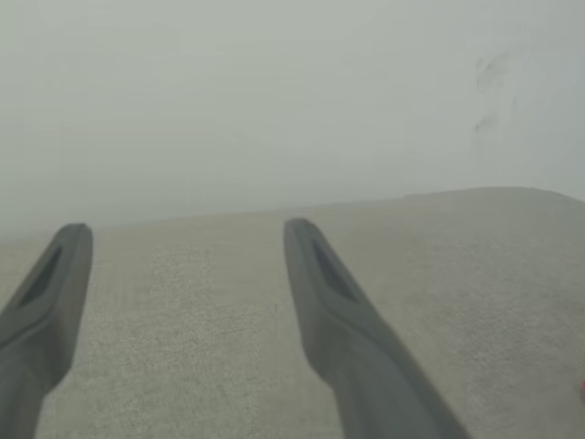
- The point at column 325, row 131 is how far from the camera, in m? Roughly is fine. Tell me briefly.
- The point at column 325, row 131 sits about 0.67 metres away.
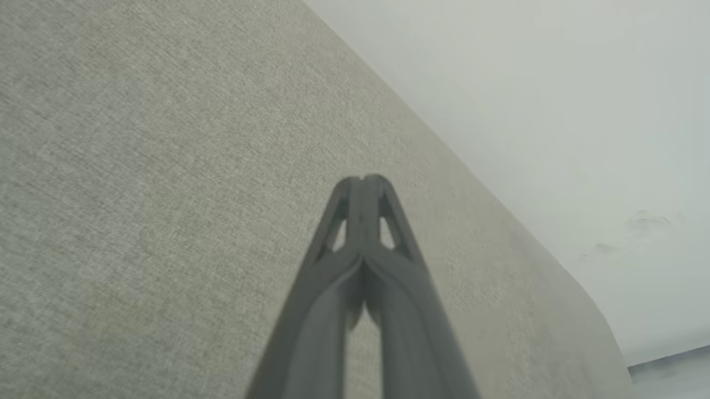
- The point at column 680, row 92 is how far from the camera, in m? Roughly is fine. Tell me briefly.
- The point at column 680, row 92 sits about 0.63 metres away.
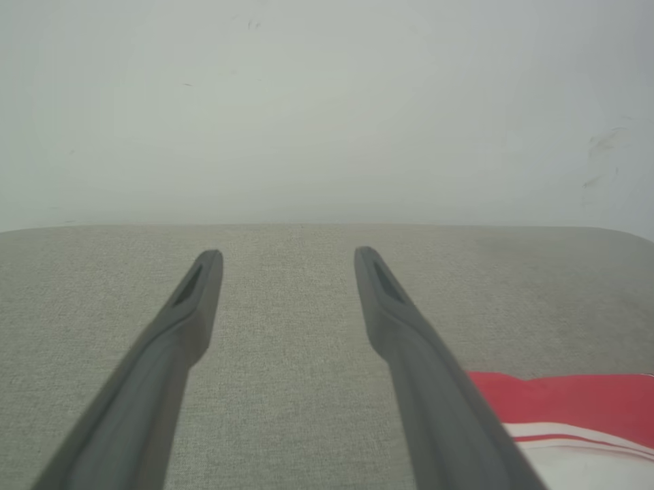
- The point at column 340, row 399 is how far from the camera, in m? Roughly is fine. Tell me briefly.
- The point at column 340, row 399 sits about 0.26 metres away.
